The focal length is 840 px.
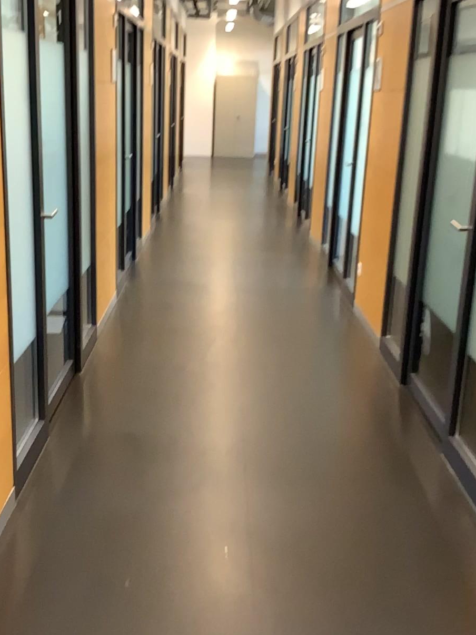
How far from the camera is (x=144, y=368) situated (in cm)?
464

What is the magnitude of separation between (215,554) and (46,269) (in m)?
1.50

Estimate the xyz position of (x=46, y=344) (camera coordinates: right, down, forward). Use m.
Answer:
(-0.87, 0.12, 3.79)

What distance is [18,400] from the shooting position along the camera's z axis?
348cm

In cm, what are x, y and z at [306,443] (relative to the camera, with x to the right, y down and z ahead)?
(31, 58, 386)

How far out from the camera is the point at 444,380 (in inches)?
147

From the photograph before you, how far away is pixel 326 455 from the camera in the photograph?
3.75 meters

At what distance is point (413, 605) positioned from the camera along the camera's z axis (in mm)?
2684

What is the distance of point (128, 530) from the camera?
3.04 meters

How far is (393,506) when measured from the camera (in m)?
3.33

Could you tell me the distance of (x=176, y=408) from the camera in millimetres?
4154

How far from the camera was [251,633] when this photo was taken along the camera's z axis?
8.20 feet

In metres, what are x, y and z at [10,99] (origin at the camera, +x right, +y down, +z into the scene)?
(-0.88, -0.84, 3.24)
